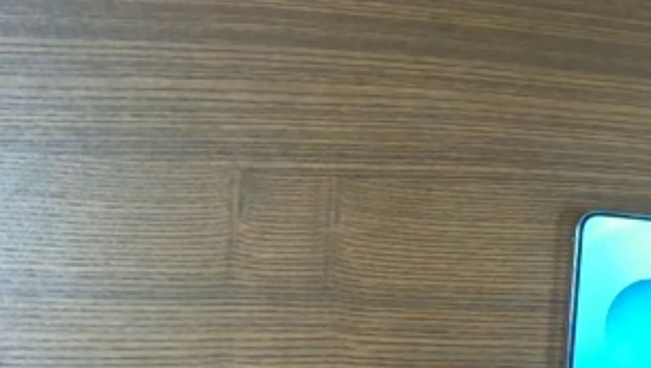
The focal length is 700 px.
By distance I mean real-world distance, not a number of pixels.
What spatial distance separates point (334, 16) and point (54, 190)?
12.2cm

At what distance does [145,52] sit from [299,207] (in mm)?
80

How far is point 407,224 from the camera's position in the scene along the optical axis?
277mm

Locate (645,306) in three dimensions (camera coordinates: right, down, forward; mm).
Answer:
(131, 50, 267)

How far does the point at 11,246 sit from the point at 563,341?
212mm

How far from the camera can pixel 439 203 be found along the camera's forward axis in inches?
10.94

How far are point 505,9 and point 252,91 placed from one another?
108mm

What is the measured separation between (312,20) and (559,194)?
121 millimetres

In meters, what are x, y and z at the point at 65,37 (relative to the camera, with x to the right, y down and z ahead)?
(-0.092, -0.052, 0.281)

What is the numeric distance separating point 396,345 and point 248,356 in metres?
0.057

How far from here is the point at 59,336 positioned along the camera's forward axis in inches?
10.57

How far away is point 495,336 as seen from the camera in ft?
0.893

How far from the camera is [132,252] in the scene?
0.273 metres

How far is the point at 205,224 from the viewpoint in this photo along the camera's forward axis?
0.901 ft

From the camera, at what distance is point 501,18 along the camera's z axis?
288 millimetres

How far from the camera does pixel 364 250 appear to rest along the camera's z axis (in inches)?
10.83

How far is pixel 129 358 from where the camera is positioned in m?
0.268

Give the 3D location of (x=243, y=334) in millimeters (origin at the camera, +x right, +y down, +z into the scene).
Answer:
(-30, 57, 270)
